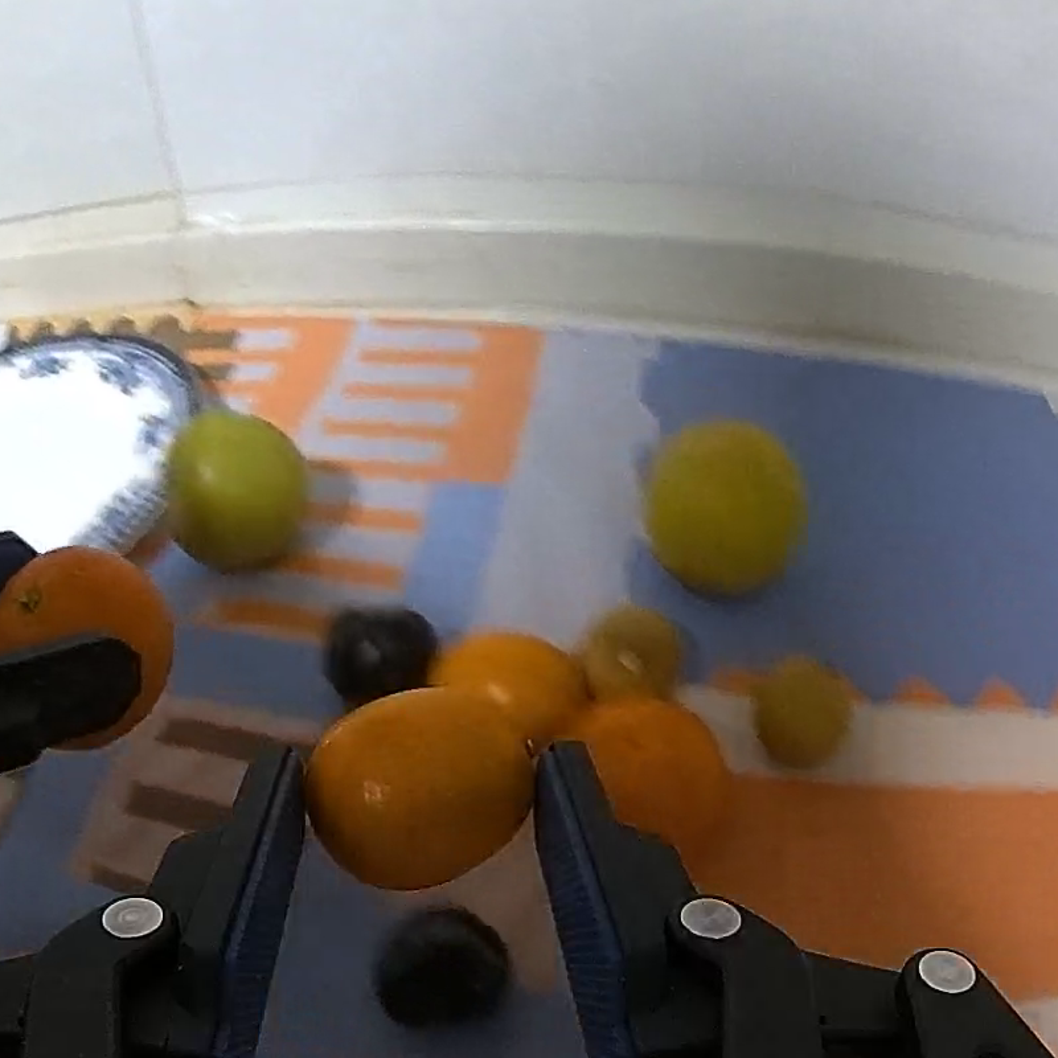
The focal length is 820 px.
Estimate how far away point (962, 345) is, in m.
0.31
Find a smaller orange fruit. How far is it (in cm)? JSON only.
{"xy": [659, 759], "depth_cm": 16.0}
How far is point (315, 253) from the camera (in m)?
0.38
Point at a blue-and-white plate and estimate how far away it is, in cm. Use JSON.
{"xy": [49, 438], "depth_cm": 32.8}
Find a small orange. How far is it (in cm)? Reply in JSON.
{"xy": [417, 783], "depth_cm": 11.1}
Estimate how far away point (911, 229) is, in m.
0.30
